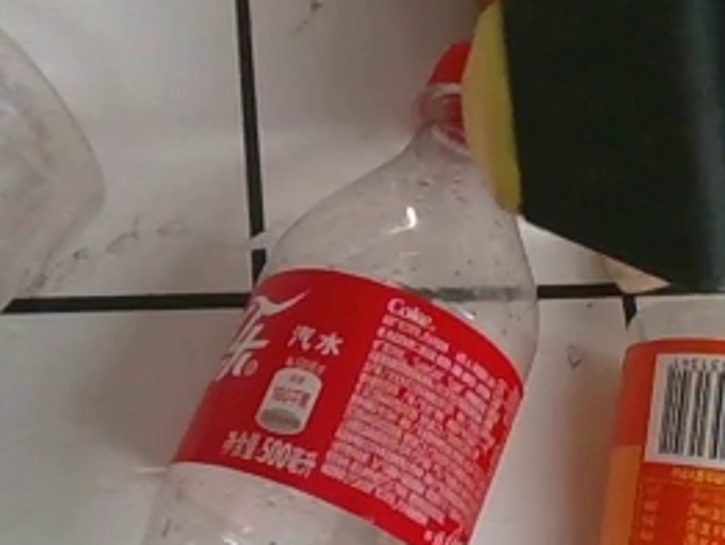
For this image, is the camera closer to the surface at (604, 383) or not, when compared with the surface at (366, 253)?
No.
The surface at (632, 120) is how far from the camera? A rough figure will do.
156 mm.
what is distance of the surface at (596, 471) to the camera
A rough figure will do.
281 mm.
Say the depth of the surface at (529, 45). A rough figure will do.
168 mm.
Need depth of the surface at (446, 396) from the camera. A rough figure will do.
215 mm.
